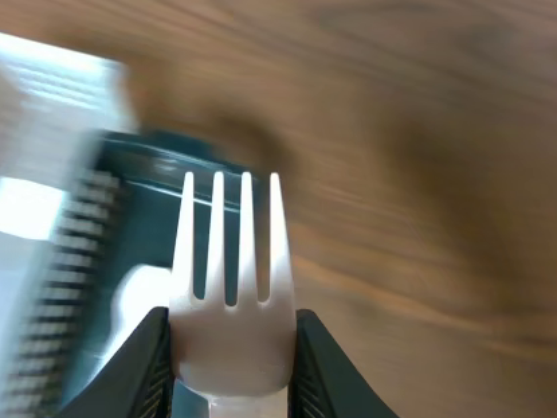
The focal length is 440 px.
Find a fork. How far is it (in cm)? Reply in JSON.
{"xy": [231, 340], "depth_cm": 8.8}
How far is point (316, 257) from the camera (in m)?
0.35
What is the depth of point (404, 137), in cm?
37.4
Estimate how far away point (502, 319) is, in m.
0.34
